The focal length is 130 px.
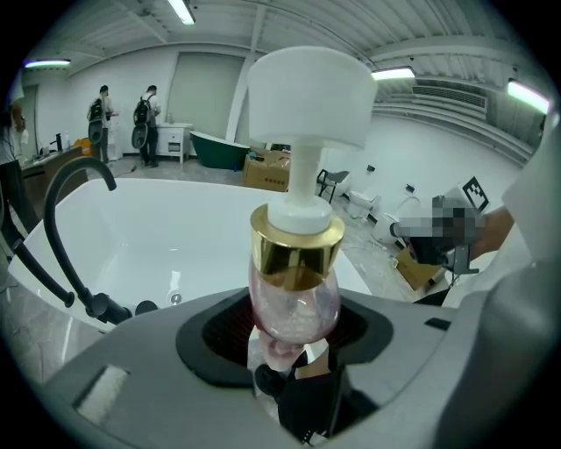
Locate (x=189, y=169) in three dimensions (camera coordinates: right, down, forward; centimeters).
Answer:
(-177.6, -102.8, 213.1)

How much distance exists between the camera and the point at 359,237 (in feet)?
6.813

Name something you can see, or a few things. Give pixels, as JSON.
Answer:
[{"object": "bottle", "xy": [294, 262]}]

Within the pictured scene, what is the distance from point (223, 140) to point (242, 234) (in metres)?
2.559

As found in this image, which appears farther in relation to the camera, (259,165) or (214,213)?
(259,165)

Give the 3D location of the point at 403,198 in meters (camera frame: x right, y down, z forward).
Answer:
(2.545, -0.522, 2.197)

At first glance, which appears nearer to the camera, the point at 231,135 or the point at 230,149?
the point at 230,149

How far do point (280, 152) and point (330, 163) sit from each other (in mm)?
2219

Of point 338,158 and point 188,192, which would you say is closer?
point 188,192

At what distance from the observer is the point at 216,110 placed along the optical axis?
7.432 feet

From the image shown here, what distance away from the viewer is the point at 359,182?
127.65 inches

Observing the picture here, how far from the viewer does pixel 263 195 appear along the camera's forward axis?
824mm

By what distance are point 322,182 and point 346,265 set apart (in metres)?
2.195

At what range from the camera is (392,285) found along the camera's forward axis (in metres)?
1.361

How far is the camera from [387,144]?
241.0 centimetres

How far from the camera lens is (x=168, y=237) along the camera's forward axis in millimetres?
688

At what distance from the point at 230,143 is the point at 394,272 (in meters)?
3.766

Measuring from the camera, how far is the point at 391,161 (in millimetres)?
2393
